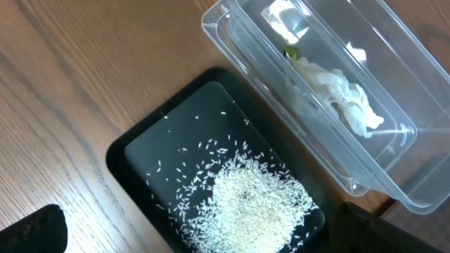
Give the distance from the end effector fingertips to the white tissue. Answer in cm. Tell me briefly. Close to 32.0 cm.
